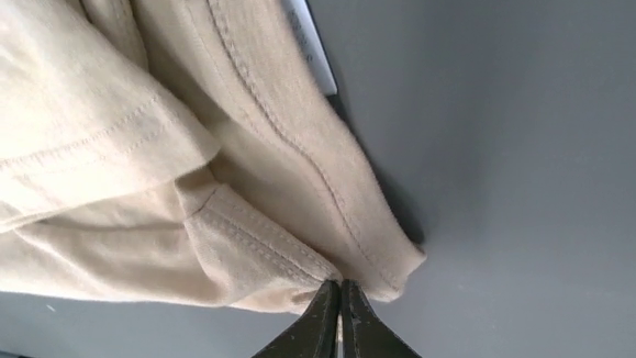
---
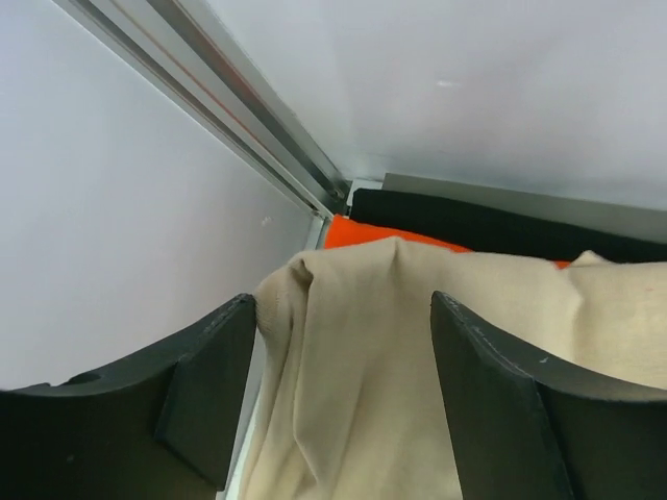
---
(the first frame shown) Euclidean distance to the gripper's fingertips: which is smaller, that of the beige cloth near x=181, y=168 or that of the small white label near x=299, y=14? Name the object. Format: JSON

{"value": "beige cloth"}

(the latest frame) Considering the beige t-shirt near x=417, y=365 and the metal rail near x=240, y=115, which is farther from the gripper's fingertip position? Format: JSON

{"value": "metal rail"}

